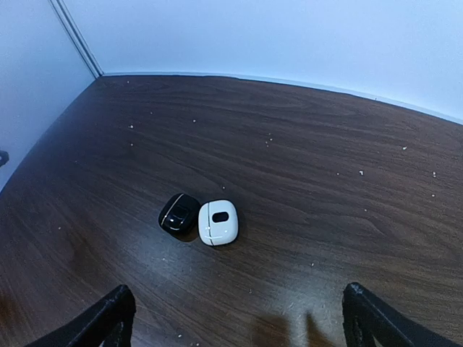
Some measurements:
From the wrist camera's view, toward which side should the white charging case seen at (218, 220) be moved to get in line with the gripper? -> Right.
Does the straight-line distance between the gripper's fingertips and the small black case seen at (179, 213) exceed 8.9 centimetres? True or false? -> True.
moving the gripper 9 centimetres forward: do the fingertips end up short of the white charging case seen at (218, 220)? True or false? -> True.
